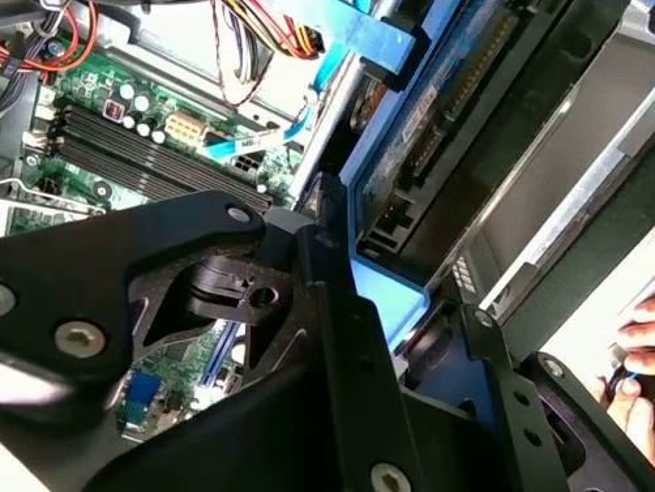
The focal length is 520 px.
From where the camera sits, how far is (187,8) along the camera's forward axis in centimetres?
29.6

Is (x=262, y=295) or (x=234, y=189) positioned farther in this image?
(x=234, y=189)

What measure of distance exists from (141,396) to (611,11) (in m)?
0.415

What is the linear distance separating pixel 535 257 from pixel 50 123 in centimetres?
27.2

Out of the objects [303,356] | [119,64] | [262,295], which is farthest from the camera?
[119,64]

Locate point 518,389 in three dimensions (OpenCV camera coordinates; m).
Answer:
(0.036, 0.027, 0.095)

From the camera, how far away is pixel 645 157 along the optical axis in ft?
0.491

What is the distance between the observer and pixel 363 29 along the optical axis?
118 mm

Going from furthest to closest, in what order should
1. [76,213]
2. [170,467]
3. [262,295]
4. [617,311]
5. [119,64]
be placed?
[617,311]
[76,213]
[119,64]
[262,295]
[170,467]

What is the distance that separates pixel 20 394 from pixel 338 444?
39 millimetres

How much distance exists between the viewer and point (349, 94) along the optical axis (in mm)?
171

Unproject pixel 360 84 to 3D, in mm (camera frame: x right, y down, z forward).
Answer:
(11, -53, 170)

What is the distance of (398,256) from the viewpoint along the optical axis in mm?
136

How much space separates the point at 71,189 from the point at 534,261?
0.294 m

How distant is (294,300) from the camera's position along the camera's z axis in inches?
4.00

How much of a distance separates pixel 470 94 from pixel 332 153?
0.235 ft

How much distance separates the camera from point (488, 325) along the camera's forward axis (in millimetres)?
120

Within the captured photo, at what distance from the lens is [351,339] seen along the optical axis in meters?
0.085

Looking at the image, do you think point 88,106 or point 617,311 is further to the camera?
point 617,311

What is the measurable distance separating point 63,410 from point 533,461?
0.067 meters

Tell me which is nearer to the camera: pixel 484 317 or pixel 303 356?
pixel 303 356

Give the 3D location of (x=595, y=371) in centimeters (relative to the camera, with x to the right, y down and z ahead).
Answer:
(22.4, 10.4, 41.7)

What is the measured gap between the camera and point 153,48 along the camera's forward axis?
1.007 ft
